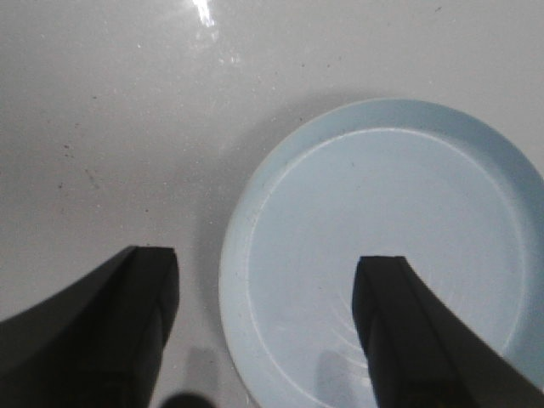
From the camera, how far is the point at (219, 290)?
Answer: 218 mm
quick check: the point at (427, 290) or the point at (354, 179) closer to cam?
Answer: the point at (427, 290)
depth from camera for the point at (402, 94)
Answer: 237 mm
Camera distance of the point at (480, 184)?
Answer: 238 mm
